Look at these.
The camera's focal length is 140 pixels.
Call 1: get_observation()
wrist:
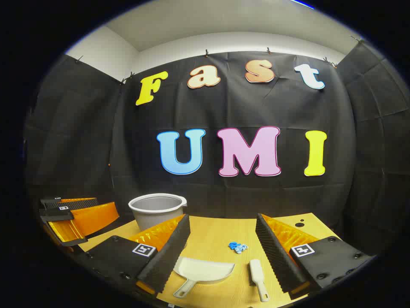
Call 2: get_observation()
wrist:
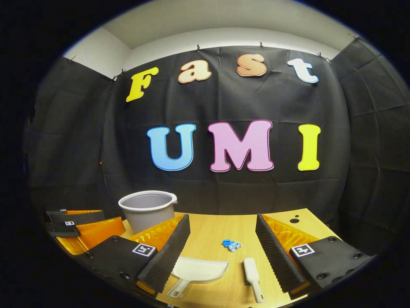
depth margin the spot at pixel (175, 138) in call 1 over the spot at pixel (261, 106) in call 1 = 0.131 meters
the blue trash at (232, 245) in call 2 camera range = 0.393 meters
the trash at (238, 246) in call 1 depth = 0.402 meters
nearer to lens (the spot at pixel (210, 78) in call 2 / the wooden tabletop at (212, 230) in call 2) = the wooden tabletop at (212, 230) in call 2
